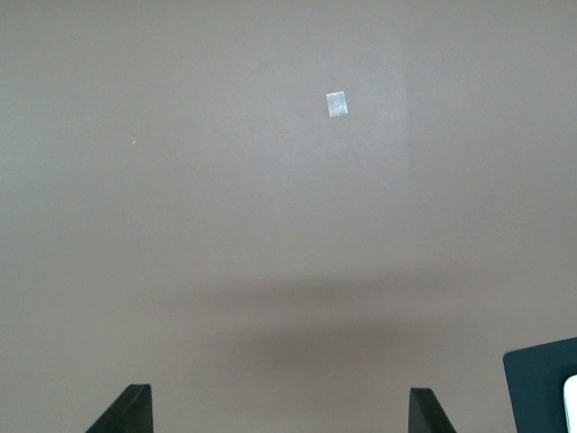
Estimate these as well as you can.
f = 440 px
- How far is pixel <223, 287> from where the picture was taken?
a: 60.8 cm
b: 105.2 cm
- a
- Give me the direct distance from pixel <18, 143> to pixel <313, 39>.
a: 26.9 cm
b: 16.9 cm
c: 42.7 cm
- c
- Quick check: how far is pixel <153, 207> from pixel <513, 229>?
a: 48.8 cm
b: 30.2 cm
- a
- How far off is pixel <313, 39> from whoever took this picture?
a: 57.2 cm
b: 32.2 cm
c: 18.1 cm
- a
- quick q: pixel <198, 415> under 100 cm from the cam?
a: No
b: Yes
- b
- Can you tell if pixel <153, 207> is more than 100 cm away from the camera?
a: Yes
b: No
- b
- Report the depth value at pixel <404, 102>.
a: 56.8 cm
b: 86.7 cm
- a
